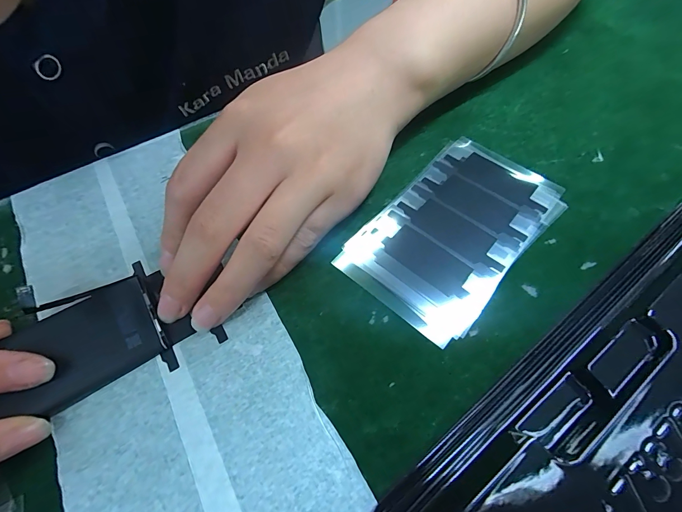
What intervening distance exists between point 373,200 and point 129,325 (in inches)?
4.86

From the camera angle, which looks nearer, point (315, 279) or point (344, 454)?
point (344, 454)

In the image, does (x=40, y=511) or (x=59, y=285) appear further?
(x=59, y=285)

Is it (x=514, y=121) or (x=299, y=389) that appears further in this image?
(x=514, y=121)

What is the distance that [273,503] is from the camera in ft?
0.363

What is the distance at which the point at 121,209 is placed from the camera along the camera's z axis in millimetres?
173

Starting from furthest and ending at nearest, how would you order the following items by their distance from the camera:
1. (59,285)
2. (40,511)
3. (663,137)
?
(663,137), (59,285), (40,511)

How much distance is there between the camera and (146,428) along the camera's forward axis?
0.123 m

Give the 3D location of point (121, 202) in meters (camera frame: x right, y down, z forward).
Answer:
(-0.116, -0.029, 0.176)

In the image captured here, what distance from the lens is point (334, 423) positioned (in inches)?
4.77

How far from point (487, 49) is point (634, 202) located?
110 millimetres

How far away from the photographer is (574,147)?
0.184 metres

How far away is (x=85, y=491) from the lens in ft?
0.374

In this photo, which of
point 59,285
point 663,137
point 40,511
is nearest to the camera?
point 40,511

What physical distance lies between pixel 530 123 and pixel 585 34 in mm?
113

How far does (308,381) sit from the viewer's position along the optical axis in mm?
128

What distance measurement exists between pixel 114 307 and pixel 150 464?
64mm

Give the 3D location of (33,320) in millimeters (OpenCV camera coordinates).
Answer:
(-135, 28, 145)

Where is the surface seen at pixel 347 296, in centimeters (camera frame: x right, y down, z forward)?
(0.3, 1.8, 14.5)

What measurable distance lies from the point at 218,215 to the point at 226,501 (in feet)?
0.325

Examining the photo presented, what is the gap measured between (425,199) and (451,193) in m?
0.015

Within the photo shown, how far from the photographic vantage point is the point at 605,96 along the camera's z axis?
208mm

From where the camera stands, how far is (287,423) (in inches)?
4.81
